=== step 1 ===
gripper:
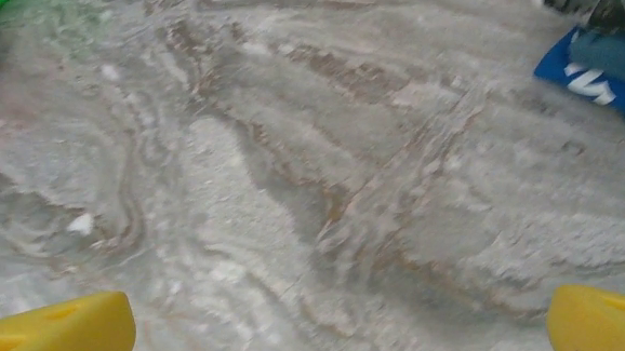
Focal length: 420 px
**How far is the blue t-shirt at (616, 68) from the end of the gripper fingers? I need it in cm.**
about 26.9 cm

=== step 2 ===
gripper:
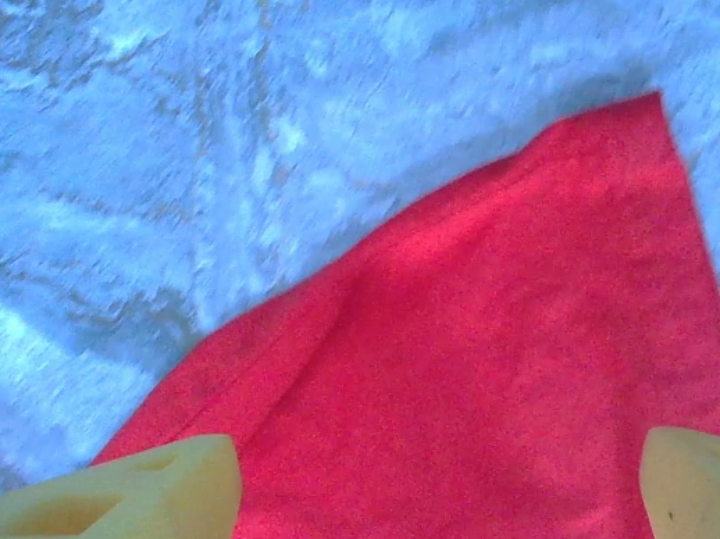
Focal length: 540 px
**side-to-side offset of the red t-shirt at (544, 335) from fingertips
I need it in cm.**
right: 3.4 cm

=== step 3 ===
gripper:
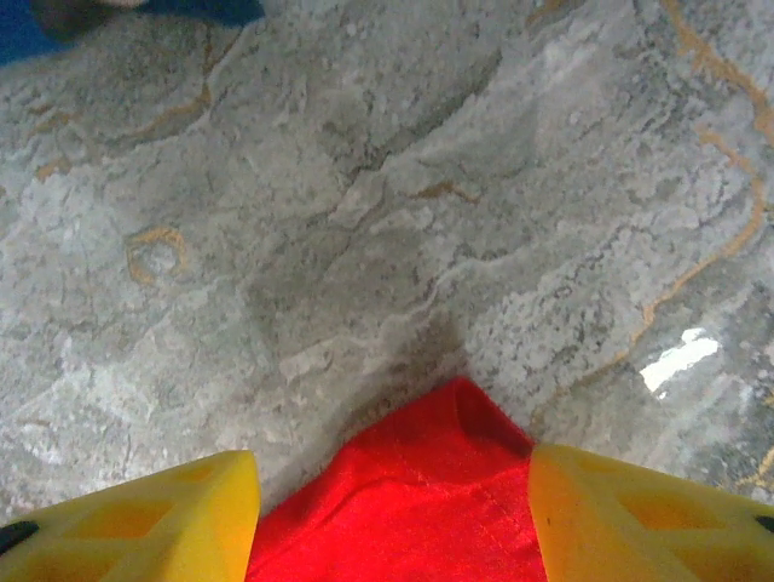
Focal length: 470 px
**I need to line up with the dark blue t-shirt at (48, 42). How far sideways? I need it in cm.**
left: 5.9 cm

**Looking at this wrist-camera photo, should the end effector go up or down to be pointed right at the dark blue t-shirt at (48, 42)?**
up

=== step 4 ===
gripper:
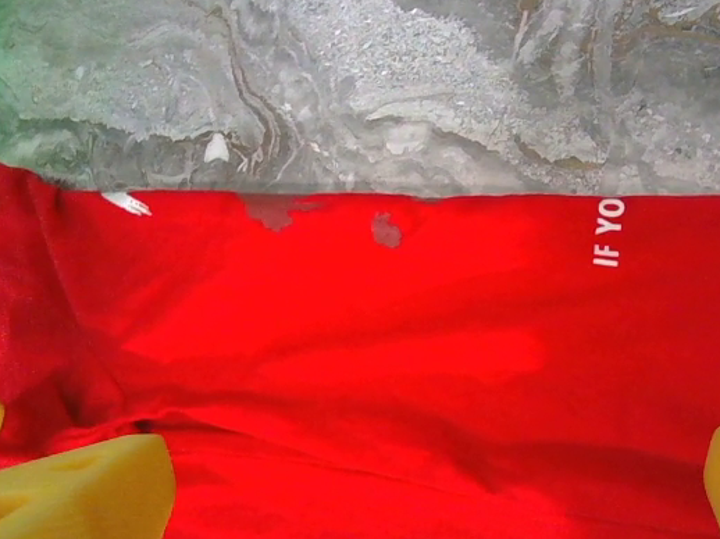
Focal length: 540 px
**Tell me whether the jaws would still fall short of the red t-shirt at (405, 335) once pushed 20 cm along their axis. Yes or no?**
no

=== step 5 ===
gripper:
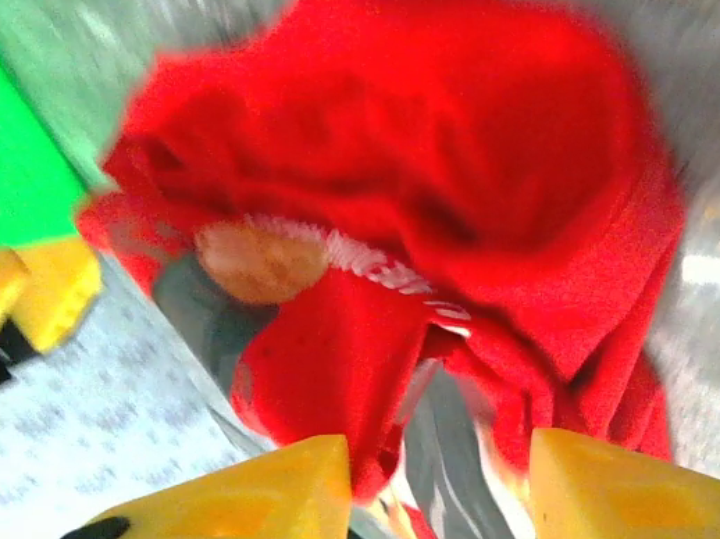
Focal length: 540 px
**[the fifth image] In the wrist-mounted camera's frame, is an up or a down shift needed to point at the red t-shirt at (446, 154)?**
up

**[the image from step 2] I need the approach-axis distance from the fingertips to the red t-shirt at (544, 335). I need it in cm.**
about 7.5 cm

